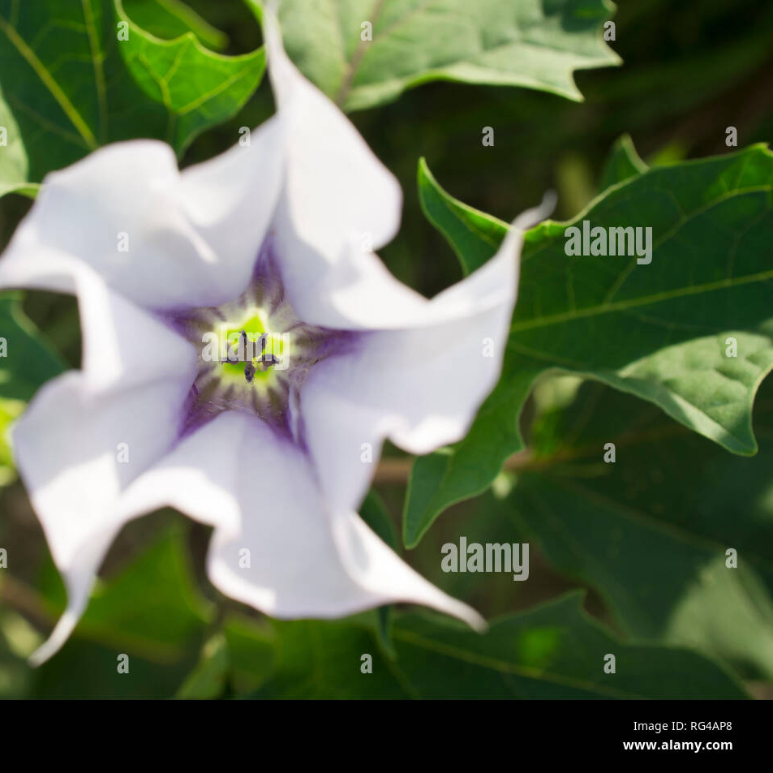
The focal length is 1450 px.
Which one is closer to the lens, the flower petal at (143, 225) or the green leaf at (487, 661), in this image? the flower petal
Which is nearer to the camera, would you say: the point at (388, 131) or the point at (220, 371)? the point at (220, 371)
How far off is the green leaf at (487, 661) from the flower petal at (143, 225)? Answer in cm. 9.7 cm
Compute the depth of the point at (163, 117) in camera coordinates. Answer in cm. 19.4 cm
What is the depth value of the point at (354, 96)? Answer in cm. 20.1 cm
